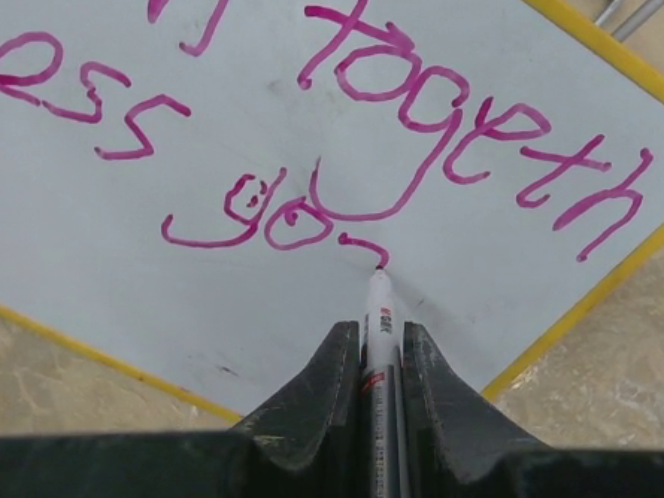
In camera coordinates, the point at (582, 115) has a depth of 16.2 centimeters.
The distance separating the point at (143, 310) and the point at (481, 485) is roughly 21.0 centimeters.
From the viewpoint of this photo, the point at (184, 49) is 17.2 centimeters away.
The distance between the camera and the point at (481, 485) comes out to 3.6 centimeters.
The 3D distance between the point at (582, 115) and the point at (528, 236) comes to 4.3 centimeters.
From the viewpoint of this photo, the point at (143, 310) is 23.0 centimeters away.
